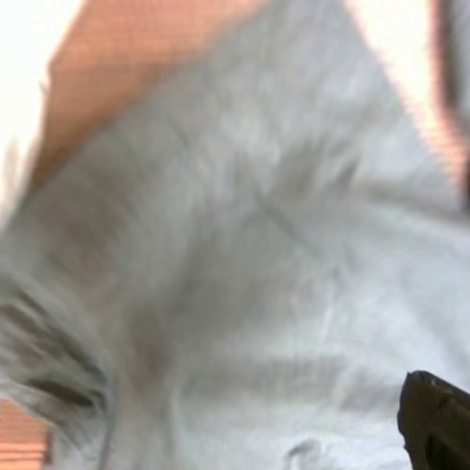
How far is the grey cloth at pixel <247, 265> from my fingertips?
(1) 0.03 m
(2) 0.06 m
(3) 0.28 m
(4) 0.13 m
=> 4
